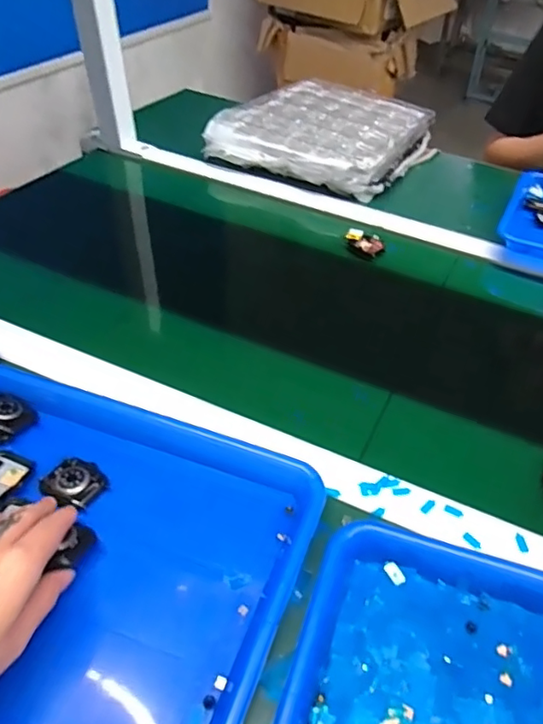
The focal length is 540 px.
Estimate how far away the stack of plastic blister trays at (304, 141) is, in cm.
92.3
